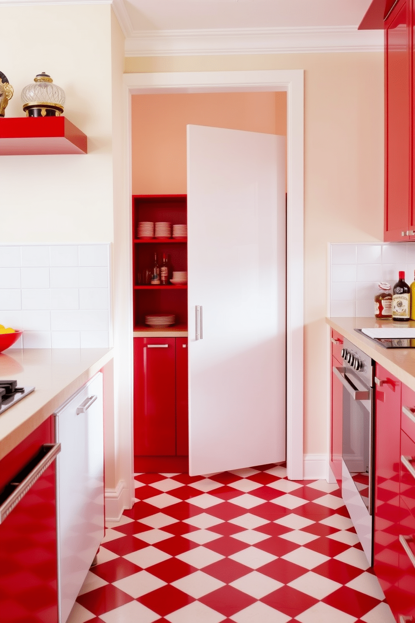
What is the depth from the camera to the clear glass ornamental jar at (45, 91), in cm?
238.9
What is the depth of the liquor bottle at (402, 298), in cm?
291.8
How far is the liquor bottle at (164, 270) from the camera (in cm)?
397.5
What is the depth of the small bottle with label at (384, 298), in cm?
301.8
